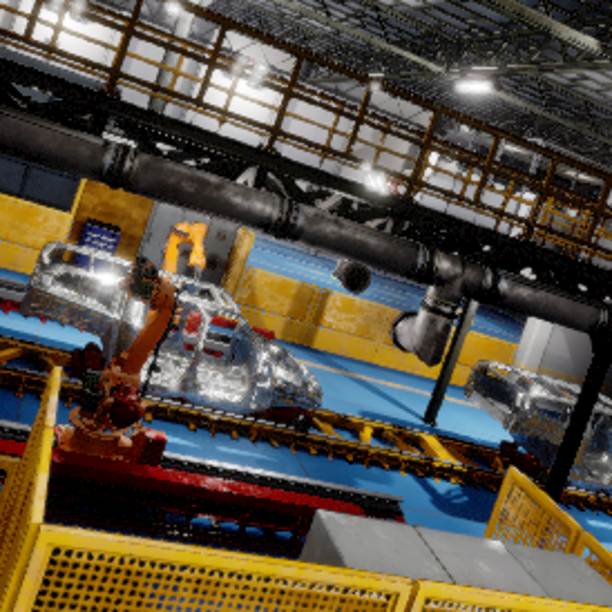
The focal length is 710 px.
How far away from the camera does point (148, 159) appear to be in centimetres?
789

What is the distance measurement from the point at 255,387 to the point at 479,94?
20868mm

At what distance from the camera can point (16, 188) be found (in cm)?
2300

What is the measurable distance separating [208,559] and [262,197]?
17.4ft

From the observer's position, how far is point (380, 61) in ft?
88.7

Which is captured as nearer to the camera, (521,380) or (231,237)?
(521,380)

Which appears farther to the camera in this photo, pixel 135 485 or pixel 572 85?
pixel 572 85

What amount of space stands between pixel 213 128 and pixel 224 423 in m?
24.8

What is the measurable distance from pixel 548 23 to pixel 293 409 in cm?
821

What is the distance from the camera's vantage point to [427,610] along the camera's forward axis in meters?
4.21

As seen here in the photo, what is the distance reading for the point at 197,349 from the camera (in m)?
10.4

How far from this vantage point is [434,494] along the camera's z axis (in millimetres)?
11667

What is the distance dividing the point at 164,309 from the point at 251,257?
66.8 feet

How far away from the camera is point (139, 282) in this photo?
26.6 ft

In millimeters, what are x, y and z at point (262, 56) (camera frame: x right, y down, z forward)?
(-2091, -12126, 33119)

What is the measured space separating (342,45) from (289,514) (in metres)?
21.7

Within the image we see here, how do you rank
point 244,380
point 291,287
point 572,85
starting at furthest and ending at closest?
point 572,85, point 291,287, point 244,380

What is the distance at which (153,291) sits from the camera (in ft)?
26.7

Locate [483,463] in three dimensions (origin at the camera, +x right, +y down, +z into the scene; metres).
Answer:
(3.36, 2.84, 13.96)

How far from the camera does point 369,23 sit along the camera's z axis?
71.6ft

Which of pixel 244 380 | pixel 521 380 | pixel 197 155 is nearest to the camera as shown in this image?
pixel 197 155

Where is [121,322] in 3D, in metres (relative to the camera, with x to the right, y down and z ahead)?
(-2.51, 0.16, 9.97)

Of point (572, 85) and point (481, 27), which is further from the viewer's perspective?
point (572, 85)
